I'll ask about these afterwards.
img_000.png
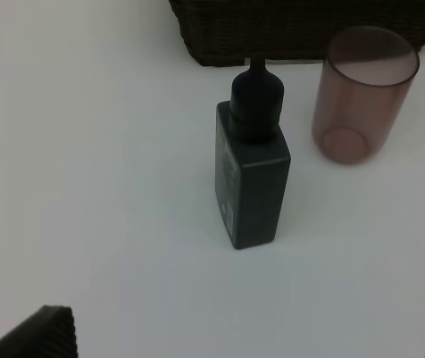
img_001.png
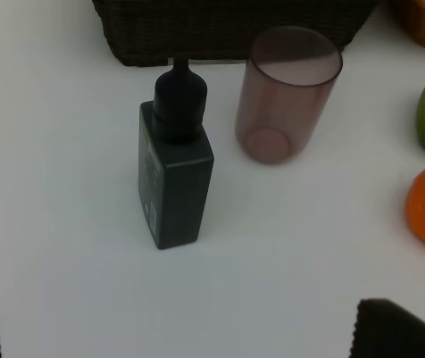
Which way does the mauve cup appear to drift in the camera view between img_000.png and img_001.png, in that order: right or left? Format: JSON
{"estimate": "left"}
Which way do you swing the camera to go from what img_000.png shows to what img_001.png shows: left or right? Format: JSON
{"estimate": "right"}
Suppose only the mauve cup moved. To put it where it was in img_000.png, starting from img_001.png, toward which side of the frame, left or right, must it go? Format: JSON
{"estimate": "right"}
